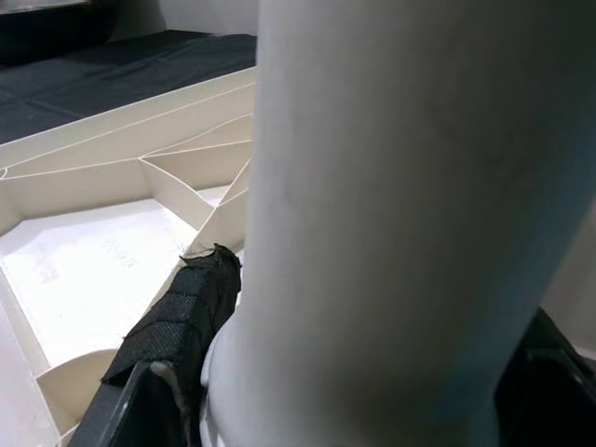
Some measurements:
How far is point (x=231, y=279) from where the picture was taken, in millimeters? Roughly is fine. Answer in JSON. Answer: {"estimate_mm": 92}
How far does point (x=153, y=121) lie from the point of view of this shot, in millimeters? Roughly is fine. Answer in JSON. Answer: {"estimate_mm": 377}
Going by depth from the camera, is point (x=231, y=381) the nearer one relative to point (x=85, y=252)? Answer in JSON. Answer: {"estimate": true}
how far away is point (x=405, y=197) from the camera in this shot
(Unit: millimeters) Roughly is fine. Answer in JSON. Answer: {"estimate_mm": 49}
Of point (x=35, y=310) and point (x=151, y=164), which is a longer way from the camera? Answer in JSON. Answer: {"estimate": "point (x=151, y=164)"}
